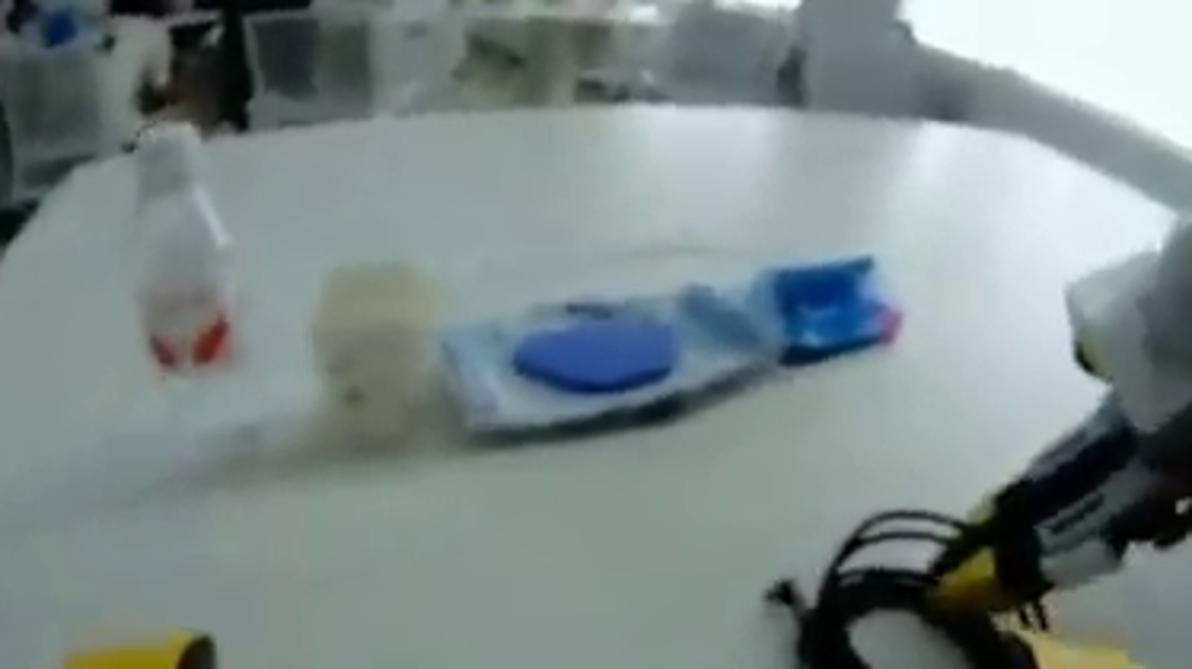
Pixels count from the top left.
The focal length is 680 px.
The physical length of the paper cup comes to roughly 96 mm.
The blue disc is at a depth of 417 mm.
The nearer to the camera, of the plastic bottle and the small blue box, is the plastic bottle.
